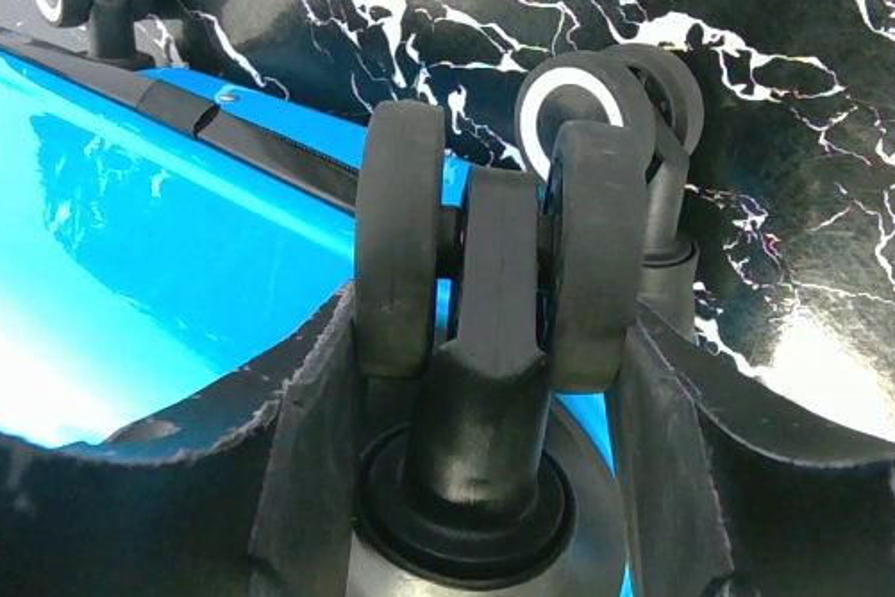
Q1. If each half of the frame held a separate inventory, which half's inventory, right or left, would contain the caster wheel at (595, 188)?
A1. right

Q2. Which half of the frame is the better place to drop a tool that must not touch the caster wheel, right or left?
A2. left

